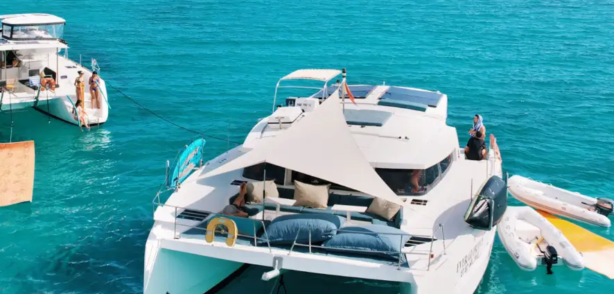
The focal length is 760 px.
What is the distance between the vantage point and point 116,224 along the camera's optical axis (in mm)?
18223

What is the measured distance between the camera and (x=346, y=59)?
3854 centimetres

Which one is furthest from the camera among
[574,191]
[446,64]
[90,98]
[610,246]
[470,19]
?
[470,19]

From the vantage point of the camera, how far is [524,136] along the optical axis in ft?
88.4

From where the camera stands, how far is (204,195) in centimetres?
1458

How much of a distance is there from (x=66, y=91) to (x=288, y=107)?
10223 millimetres

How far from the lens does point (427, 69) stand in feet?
123

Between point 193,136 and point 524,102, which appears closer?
point 193,136

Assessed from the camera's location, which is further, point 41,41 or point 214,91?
point 214,91

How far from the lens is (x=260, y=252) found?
1236cm

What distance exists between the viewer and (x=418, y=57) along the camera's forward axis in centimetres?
4032

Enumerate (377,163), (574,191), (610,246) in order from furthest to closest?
1. (574,191)
2. (610,246)
3. (377,163)

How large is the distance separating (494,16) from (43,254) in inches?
1789

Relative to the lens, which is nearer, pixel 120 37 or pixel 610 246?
pixel 610 246

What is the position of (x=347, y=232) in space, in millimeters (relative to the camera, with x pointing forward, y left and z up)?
(12634, -643, -1401)

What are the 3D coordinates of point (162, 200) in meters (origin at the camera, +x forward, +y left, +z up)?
(17.17, 3.30, -1.21)

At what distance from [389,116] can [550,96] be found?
17.8m

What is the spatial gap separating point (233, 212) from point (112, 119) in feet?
49.0

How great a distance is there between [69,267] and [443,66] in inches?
1018

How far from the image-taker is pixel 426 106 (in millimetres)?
18751

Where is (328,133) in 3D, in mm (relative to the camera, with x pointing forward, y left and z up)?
(14053, -376, 246)

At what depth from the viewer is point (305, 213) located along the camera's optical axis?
45.0 feet

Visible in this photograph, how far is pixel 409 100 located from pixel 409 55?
22.1m
